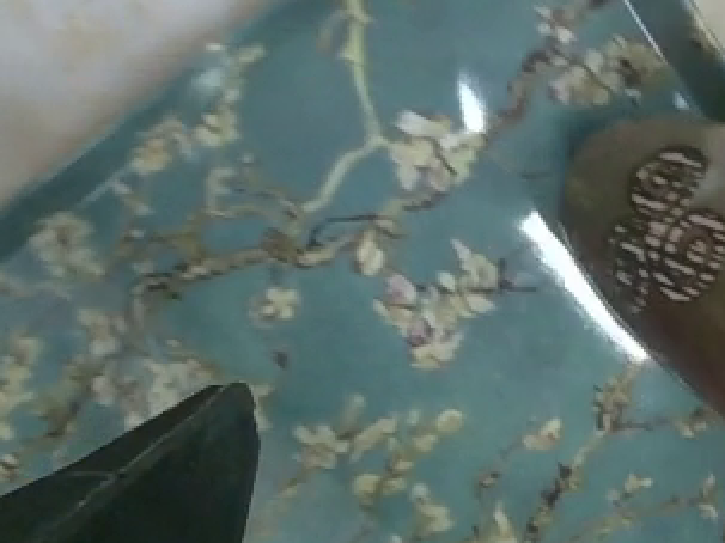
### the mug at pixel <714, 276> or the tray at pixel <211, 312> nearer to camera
The mug is closer to the camera.

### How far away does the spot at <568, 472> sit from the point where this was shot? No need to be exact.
Estimated at 12 inches.

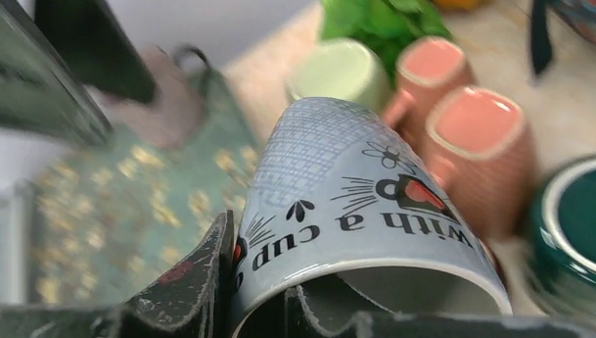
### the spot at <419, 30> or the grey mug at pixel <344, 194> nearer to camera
The grey mug at pixel <344, 194> is closer to the camera.

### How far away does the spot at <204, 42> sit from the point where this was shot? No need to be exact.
Estimated at 23 inches.

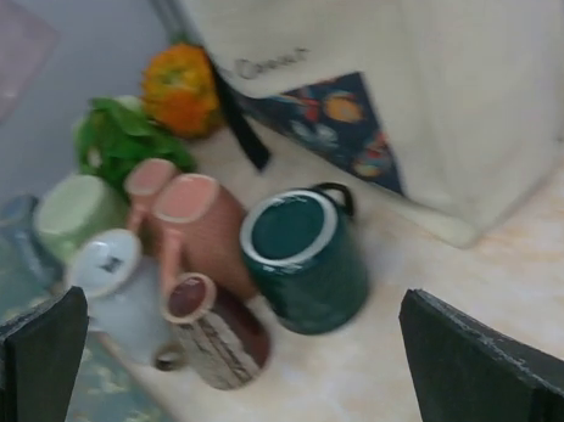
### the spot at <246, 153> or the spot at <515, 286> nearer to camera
The spot at <515, 286> is closer to the camera.

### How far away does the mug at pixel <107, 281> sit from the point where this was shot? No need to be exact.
Estimated at 16 inches.

